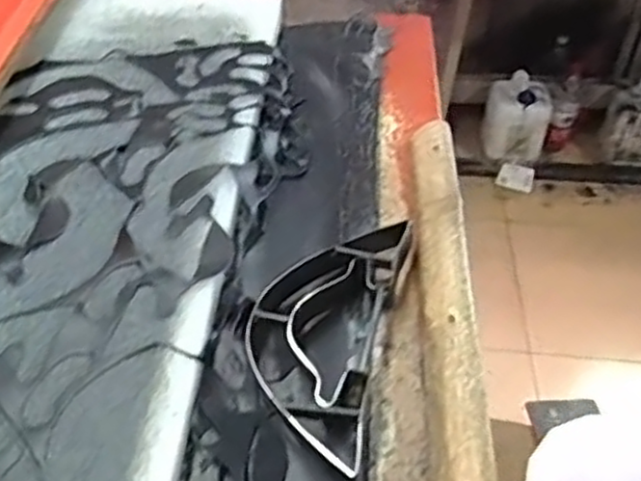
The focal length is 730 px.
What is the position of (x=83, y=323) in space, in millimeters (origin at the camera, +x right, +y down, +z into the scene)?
(-208, 73, 625)

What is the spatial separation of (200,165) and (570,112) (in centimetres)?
195.5

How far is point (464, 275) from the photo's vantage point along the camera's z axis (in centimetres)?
66.3

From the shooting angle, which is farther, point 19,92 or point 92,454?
point 19,92

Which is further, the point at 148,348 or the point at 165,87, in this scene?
the point at 165,87

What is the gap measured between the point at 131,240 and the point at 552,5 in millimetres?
1929

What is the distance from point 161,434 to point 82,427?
2.44 inches

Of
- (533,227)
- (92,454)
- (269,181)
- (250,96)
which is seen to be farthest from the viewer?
(533,227)

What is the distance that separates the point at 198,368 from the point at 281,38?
1.966 ft

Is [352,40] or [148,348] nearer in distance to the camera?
[148,348]

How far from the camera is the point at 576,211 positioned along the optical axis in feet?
7.704

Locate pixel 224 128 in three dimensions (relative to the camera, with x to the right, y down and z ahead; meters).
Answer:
(-0.112, -0.129, 0.838)

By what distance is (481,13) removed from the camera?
7.750 ft

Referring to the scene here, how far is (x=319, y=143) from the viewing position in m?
0.877

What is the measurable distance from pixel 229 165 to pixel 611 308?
1.563 metres

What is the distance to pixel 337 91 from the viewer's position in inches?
36.85

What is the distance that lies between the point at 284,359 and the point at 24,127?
427mm

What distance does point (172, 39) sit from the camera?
99.3cm

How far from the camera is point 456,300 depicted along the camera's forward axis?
641 mm

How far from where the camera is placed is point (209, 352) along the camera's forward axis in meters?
0.653

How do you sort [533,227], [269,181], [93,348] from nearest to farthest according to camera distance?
[93,348], [269,181], [533,227]

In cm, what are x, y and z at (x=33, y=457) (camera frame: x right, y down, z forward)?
(-21.6, 16.3, 53.3)

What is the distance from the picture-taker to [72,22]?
992mm
